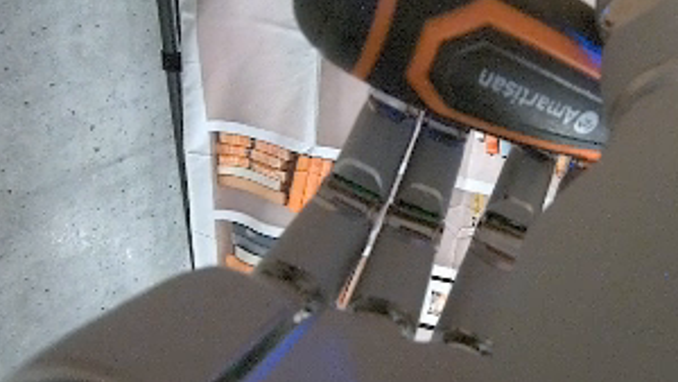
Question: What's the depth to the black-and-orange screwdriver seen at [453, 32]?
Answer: Estimated at 108 mm.

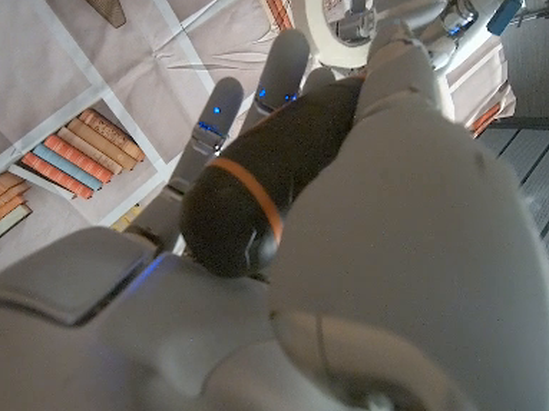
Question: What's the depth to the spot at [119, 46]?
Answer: Estimated at 485 mm.

